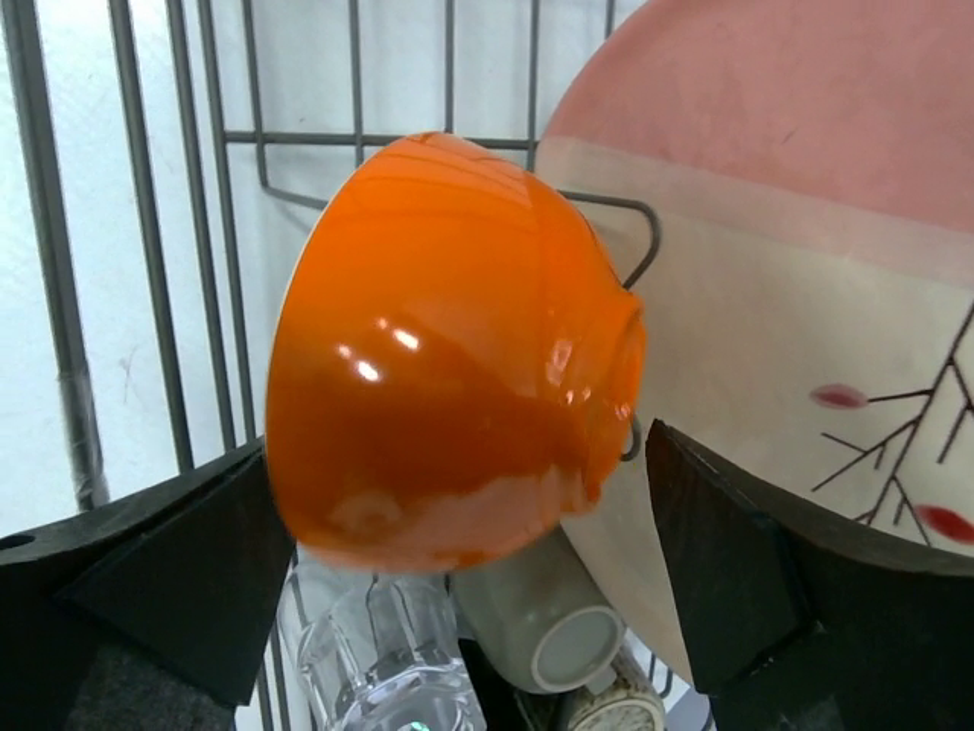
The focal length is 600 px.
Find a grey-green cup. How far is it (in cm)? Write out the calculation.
Position in the image: (533, 617)
Edges: (484, 649), (595, 584)
Apparent size = √((595 − 484)² + (649 − 584)²) = 129 px
True size ≈ 4.9 cm
Distance = focal length × true size ÷ apparent size = 600 × 4.9 ÷ 129 = 22.8 cm
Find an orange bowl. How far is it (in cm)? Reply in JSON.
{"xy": [443, 396], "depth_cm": 11.3}
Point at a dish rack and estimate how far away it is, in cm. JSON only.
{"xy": [61, 305], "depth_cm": 9.4}
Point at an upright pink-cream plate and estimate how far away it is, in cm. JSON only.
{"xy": [792, 245], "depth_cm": 14.4}
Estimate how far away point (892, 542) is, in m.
0.077
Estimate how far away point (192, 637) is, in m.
0.094
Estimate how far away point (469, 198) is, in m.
0.124
